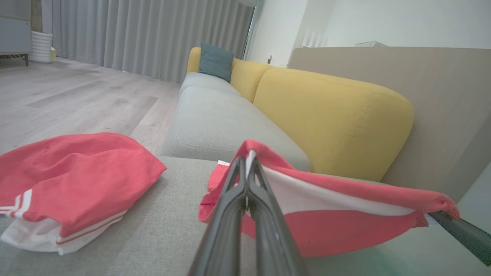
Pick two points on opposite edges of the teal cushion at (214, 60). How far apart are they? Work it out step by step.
Real size ≈ 44.1 cm
Edges: (200, 56), (231, 67)
Size in pixels = sqrt((231 - 200)^2 + (67 - 56)^2) = 33 px
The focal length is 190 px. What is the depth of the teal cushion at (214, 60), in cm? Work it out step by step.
Depth = focal length * real size / size in pixels = 190 * 44.1 / 33 = 253.9 cm
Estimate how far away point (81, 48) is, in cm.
288.0
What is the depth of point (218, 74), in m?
2.613
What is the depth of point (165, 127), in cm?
149.2
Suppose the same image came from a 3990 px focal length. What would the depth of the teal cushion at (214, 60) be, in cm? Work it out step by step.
Depth = focal length * real size / size in pixels = 3990 * 44.1 / 33 = 5332.1 cm
